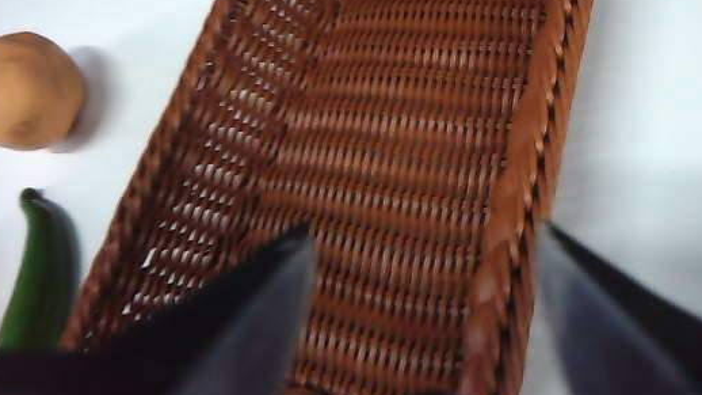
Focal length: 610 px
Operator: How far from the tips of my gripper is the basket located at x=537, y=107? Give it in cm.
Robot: I'd put it at 10.7 cm.
